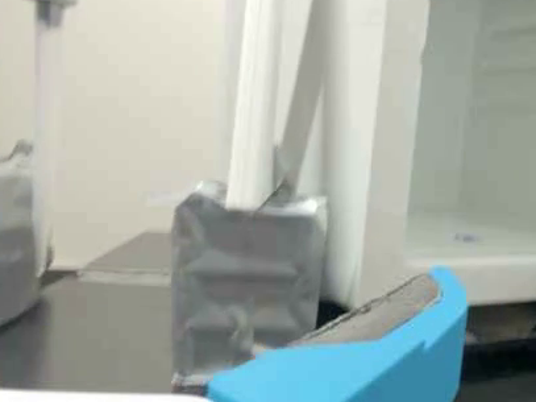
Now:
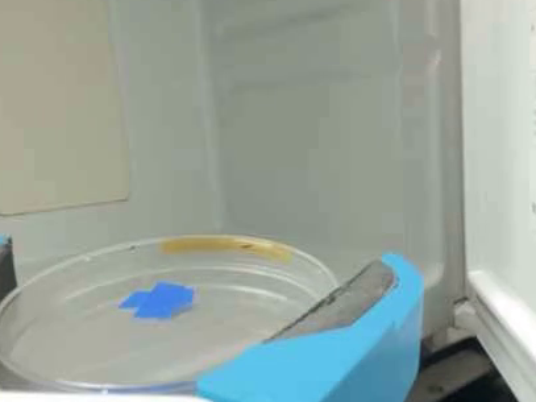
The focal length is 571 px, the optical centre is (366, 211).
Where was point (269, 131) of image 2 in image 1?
[512, 141]
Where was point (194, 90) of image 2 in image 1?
[456, 106]
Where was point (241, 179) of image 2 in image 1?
[478, 173]
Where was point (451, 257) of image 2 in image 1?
out of view
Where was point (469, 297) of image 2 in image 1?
out of view
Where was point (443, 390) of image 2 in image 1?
out of view
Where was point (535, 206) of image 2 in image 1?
out of view
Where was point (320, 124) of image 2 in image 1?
out of view
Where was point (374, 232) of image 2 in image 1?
out of view
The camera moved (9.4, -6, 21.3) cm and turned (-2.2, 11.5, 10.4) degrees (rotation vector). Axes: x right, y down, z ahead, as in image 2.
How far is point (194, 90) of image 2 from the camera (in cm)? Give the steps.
In image 1: (456, 106)
Lens distortion: small
With the camera's turn undone = (456, 106) rotated by (2.2, -11.5, -10.4) degrees = (319, 80)
Shift in x = 319 − 194 = 125 px
Pixels from centre = 319 − 366 = -47 px
Depth = (focal length × move right − pixels from centre × move ahead) / shift = (571 × 9.4 − (-47) × 21.3) / 125 = (5367.4 − (-1001.1)) / 125 = 6368.5 / 125 = 50.9 cm
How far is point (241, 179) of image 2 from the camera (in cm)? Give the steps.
In image 1: (478, 173)
Lens distortion: small
With the camera's turn undone = (478, 173) rotated by (2.2, -11.5, -10.4) degrees = (352, 143)
Shift in x = 352 − 241 = 111 px
Pixels from centre = 352 − 366 = -14 px
Depth = (focal length × move right − pixels from centre × move ahead) / shift = (571 × 9.4 − (-14) × 21.3) / 111 = (5367.4 − (-298.2)) / 111 = 5665.6 / 111 = 51.0 cm
